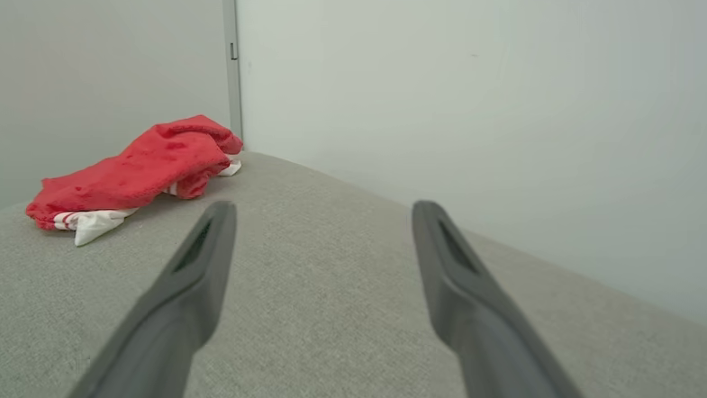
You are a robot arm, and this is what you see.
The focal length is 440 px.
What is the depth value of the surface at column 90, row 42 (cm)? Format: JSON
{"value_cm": 70.4}
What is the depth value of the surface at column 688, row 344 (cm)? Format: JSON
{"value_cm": 34.6}
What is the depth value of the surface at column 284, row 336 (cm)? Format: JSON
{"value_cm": 30.1}
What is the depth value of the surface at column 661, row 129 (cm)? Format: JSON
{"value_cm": 51.1}
